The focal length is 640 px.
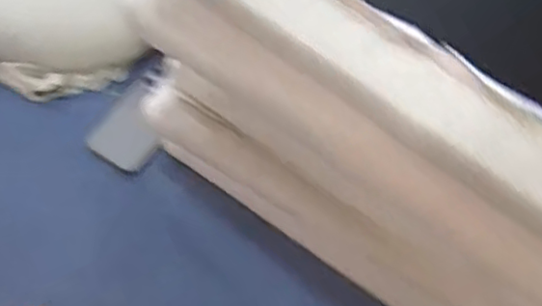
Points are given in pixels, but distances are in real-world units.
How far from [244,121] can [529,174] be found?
12.27 inches

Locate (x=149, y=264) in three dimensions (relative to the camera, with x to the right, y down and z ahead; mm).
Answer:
(-153, 141, 791)

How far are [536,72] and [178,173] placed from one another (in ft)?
1.402

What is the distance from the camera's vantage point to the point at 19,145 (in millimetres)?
796

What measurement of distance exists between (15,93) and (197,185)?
0.912 feet

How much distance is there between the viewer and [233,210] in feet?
2.552

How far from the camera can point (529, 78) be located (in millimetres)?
512

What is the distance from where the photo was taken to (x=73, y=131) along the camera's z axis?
805 millimetres

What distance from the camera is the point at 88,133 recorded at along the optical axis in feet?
2.630

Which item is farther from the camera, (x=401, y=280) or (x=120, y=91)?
(x=120, y=91)

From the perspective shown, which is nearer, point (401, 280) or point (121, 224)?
point (401, 280)

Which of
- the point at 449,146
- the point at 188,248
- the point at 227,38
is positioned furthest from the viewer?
the point at 188,248

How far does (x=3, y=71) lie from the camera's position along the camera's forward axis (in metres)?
0.822

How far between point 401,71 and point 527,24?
0.119 m

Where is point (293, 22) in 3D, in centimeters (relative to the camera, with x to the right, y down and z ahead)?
(1.3, -8.8, 45.7)

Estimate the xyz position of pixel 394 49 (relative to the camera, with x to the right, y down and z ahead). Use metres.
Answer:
(0.081, -0.069, 0.462)

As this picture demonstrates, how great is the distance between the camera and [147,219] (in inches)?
31.50

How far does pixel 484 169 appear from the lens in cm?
43.9

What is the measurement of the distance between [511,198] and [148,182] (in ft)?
1.568

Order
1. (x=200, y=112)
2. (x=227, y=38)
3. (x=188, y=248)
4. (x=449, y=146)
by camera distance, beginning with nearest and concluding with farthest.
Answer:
1. (x=449, y=146)
2. (x=227, y=38)
3. (x=200, y=112)
4. (x=188, y=248)

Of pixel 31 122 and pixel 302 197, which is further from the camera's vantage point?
pixel 31 122

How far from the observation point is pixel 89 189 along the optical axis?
31.65 inches

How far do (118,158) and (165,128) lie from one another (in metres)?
0.110
